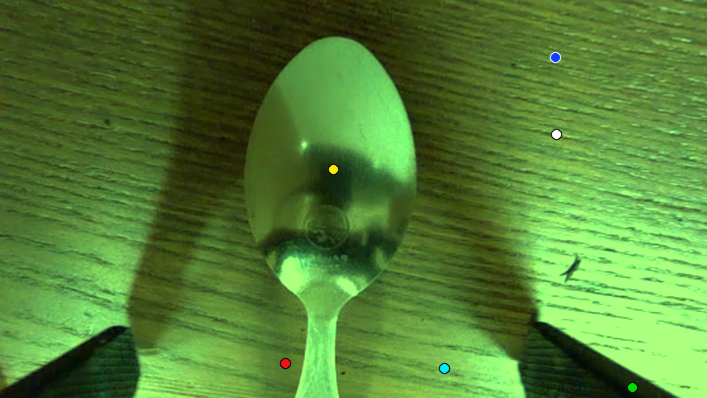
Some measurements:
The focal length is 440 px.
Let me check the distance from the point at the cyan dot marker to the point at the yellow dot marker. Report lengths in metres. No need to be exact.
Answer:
That's roughly 0.06 meters.
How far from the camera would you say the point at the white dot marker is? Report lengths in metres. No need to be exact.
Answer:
0.08 meters or so.
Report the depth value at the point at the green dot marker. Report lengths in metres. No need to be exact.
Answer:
Roughly 0.07 meters from the viewpoint.
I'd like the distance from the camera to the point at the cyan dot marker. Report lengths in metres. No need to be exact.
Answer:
Close to 0.10 meters.
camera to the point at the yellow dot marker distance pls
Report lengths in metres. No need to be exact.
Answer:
Approximately 0.07 meters.
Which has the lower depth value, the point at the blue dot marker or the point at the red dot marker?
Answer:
Pretty sure it's the point at the blue dot marker.
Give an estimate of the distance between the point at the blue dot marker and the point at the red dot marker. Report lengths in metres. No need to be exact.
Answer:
Around 0.08 meters.
